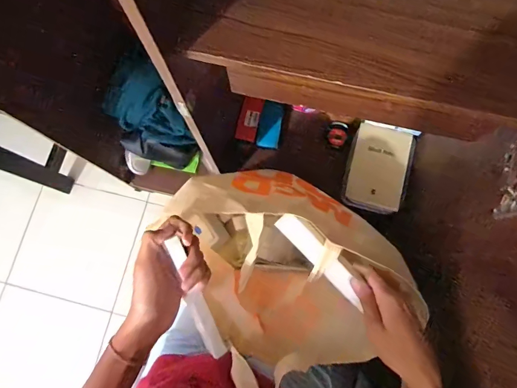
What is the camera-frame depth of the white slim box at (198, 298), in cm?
40.7
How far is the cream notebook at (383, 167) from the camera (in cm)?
68.6
